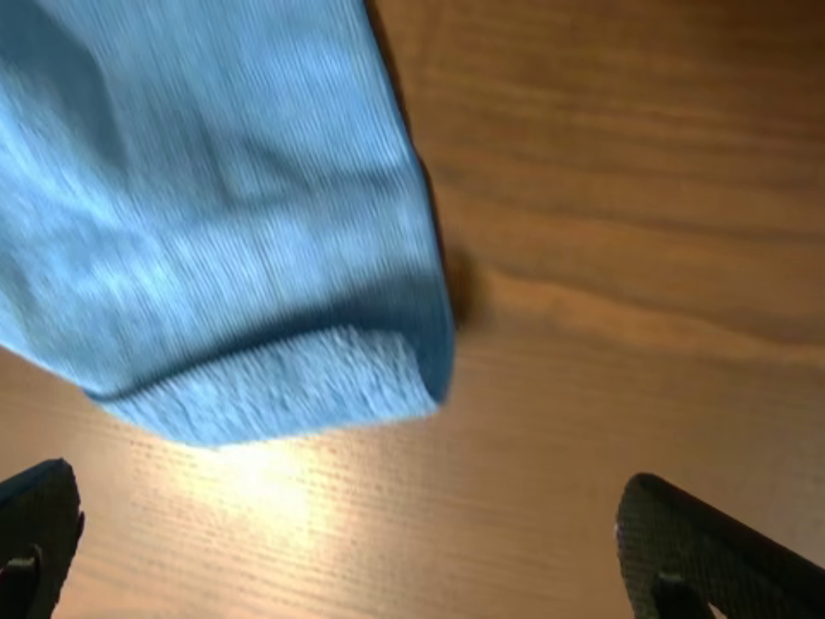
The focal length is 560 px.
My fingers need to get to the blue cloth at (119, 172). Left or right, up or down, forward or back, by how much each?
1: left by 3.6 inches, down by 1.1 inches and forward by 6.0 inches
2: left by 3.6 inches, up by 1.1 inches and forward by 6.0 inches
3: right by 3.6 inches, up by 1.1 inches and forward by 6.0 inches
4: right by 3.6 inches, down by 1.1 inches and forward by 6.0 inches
2: left by 3.6 inches, up by 1.1 inches and forward by 6.0 inches

